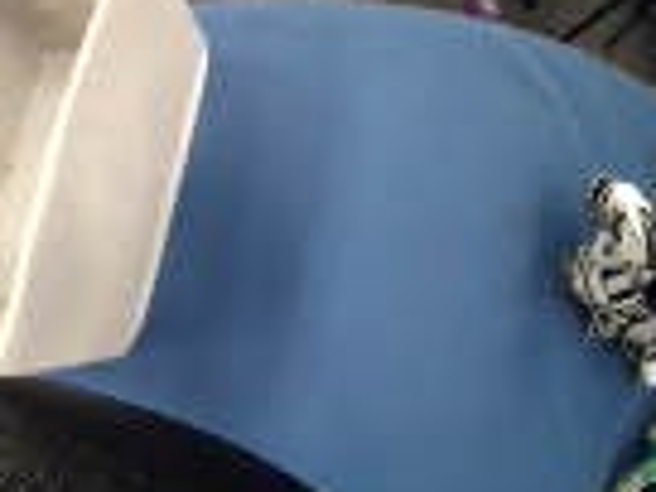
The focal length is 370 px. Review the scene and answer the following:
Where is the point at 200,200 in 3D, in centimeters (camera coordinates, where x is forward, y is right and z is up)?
(33.0, -11.0, 4.1)

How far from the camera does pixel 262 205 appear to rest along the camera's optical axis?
1.096ft

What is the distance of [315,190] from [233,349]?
0.15 metres

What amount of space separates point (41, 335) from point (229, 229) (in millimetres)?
185

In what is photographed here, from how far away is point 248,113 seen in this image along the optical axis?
1.126ft

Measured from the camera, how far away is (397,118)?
0.36 m

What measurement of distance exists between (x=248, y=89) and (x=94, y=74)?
0.18m

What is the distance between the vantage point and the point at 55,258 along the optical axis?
0.18 m

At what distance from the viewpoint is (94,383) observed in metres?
0.30

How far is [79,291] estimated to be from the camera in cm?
21.2

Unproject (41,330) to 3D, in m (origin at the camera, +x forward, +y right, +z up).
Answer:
(0.180, -0.164, -0.058)

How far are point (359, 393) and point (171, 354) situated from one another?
162 mm

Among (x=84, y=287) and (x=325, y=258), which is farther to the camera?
(x=325, y=258)

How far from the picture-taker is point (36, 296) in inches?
6.69

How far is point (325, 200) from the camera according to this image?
34.0 cm

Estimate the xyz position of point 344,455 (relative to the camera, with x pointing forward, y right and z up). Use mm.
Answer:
(325, 32, -172)

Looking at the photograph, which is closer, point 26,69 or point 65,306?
point 65,306

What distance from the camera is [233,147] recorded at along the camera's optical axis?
338mm

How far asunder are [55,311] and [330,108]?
0.29 metres

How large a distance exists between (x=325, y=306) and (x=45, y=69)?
39.0 centimetres

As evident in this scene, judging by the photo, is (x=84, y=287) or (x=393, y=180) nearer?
(x=84, y=287)
